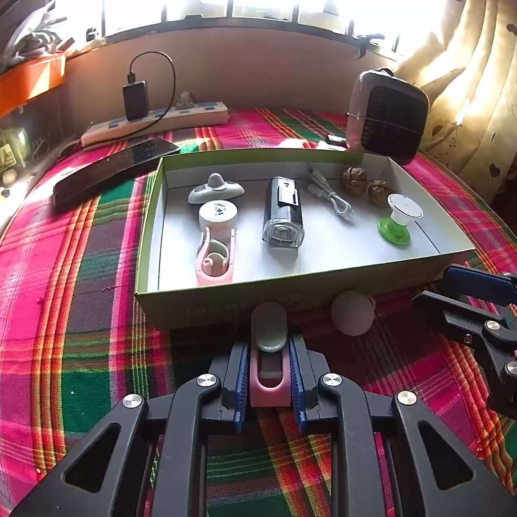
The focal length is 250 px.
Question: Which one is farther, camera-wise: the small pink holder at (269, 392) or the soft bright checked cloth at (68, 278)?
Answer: soft bright checked cloth

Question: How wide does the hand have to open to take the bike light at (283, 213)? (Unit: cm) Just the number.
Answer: 2.5

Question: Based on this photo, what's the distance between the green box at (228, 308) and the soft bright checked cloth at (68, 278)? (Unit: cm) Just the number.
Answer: 12.9

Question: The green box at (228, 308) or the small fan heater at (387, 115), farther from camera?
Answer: small fan heater

